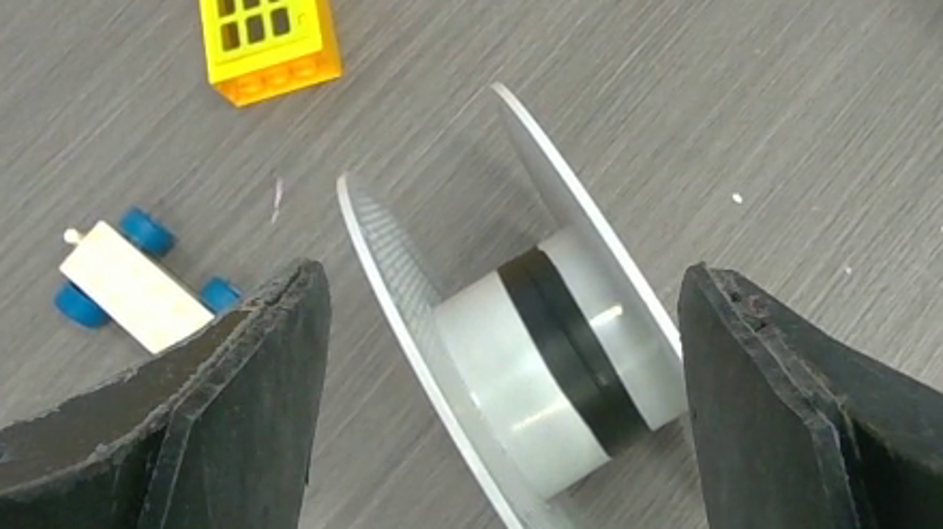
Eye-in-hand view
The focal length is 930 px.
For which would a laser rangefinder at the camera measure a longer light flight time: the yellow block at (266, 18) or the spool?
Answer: The yellow block.
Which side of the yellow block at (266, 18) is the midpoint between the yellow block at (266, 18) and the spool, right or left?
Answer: Right.
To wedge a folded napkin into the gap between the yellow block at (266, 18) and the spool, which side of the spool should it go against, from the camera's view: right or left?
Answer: Left.
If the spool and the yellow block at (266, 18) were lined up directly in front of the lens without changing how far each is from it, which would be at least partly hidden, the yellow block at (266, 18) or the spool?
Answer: The yellow block.
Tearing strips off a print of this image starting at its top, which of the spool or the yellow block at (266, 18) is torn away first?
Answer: The yellow block.
